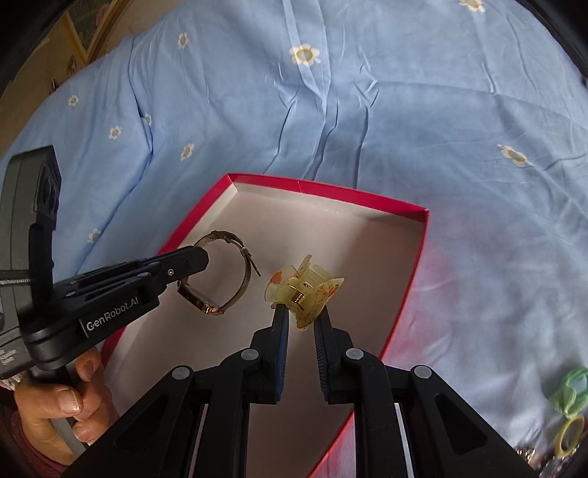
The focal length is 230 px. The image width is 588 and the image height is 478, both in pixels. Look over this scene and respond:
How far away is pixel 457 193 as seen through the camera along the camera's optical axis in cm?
15.5

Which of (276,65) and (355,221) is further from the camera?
(276,65)

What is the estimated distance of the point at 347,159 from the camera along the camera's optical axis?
23.3 cm

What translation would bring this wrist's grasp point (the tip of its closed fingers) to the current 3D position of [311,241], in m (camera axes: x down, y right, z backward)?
(-0.045, 0.009, -0.053)

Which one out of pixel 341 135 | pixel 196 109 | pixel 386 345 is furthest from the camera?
pixel 196 109

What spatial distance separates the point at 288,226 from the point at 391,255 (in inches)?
3.62

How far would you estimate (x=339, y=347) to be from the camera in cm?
8.0

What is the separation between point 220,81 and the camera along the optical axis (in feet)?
1.090

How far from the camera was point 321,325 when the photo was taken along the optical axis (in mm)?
95

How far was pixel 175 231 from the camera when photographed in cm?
20.3

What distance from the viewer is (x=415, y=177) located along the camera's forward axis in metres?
0.181

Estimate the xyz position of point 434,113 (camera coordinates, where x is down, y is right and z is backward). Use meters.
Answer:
(-0.182, 0.179, -0.215)

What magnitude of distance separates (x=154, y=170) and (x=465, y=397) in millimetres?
695

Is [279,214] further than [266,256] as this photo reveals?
Yes

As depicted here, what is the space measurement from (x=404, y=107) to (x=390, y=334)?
288 mm

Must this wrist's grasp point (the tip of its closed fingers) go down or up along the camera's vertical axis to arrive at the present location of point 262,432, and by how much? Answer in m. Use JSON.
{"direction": "down", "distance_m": 0.077}

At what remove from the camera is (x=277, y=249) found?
188 mm

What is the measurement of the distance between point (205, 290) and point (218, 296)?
18mm

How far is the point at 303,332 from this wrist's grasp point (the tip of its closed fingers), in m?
0.021

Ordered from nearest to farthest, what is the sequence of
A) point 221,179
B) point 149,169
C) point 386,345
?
point 386,345, point 221,179, point 149,169

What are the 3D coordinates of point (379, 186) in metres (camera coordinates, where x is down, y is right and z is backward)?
(-0.062, 0.076, -0.197)

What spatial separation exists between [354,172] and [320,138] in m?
0.106

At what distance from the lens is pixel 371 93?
25.4cm

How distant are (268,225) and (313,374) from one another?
0.443 feet

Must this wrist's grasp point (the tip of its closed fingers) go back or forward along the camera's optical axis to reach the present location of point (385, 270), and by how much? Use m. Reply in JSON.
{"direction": "forward", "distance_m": 0.019}

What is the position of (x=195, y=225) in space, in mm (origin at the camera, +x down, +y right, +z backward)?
(-28, -108, -220)
